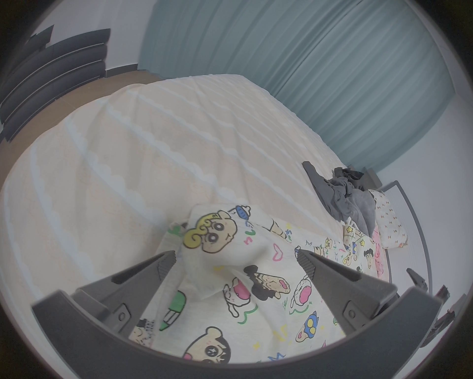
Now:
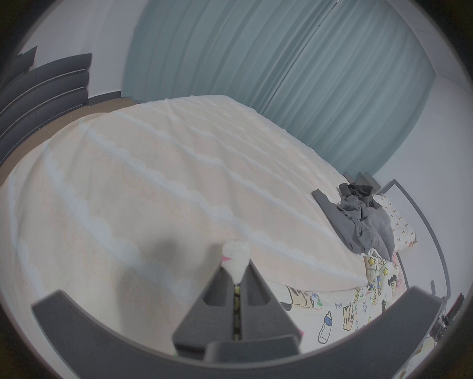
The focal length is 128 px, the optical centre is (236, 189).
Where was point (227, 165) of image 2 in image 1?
[237, 129]
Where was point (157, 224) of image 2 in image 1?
[195, 149]
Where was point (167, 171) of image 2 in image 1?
[199, 125]
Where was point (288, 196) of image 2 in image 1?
[280, 158]
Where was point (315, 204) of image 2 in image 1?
[303, 171]
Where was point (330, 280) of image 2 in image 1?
[303, 218]
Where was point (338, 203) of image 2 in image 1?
[328, 179]
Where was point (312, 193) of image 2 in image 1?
[303, 163]
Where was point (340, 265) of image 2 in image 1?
[315, 215]
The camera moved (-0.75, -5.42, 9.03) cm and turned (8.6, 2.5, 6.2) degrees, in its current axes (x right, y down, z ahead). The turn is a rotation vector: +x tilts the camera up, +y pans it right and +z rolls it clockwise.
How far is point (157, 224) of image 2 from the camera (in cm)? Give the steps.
In image 1: (195, 149)
Lens distortion: too large to triangulate
Depth ≈ 9.4 cm
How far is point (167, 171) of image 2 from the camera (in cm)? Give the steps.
In image 1: (199, 125)
Lens distortion: too large to triangulate
Depth ≈ 13.6 cm
